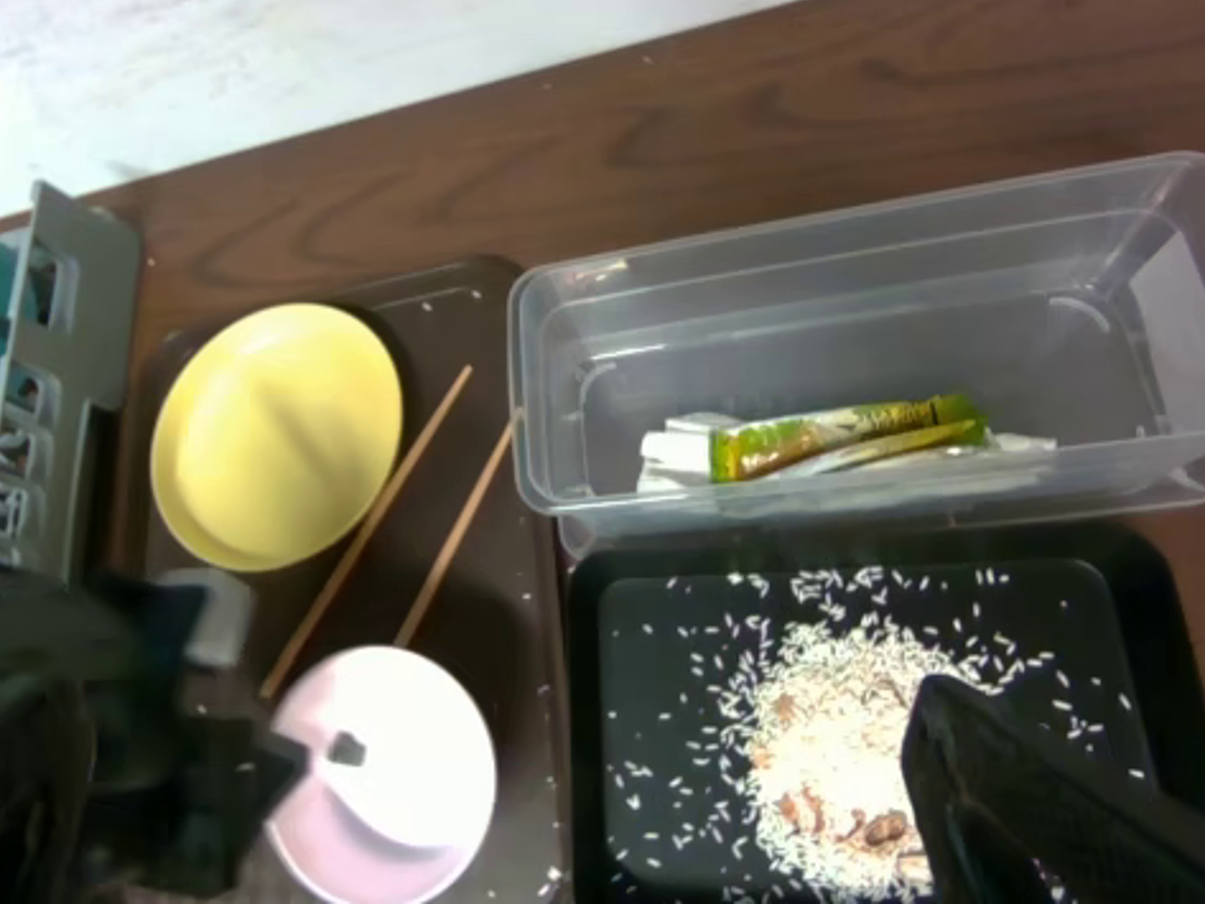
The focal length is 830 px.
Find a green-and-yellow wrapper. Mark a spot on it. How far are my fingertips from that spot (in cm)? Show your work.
Where the fingertips would meet: pixel (484, 745), depth ≈ 9.5 cm
Green-and-yellow wrapper: pixel (762, 446), depth ≈ 42.6 cm
Forward = object depth - fingertip depth = 42.6 - 9.5 = 33.1 cm
Right of the fingertips ≈ 14.3 cm
Down from the fingertips ≈ -3.2 cm
Total distance = √(forward² + right² + down²) = √(33.1² + 14.3² + (-3.2)²) = 36.2 cm
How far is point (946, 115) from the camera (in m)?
0.500
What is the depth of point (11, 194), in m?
0.703
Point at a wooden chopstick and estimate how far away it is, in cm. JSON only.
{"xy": [490, 467], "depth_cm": 50.9}
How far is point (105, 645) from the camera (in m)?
0.276
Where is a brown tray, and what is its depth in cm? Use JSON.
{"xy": [434, 309], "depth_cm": 55.9}
